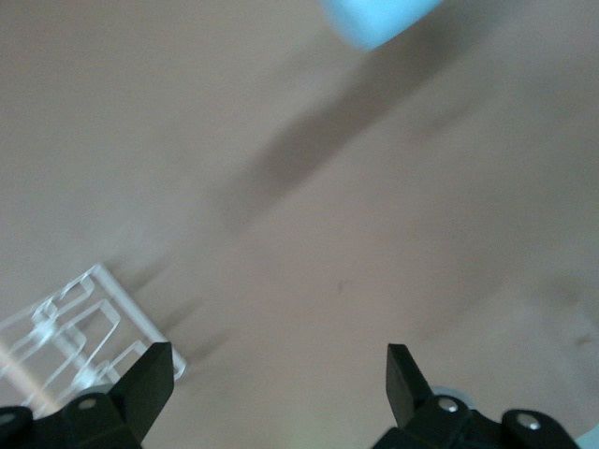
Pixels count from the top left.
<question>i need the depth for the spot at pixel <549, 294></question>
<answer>Depth: 62.6 centimetres.</answer>
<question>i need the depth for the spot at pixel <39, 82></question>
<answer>Depth: 53.8 centimetres.</answer>
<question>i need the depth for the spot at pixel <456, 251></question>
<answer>Depth: 60.7 centimetres.</answer>
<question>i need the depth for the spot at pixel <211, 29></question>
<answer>Depth: 53.7 centimetres.</answer>
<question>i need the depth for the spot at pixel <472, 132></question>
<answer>Depth: 57.8 centimetres.</answer>
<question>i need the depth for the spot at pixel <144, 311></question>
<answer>Depth: 59.9 centimetres.</answer>
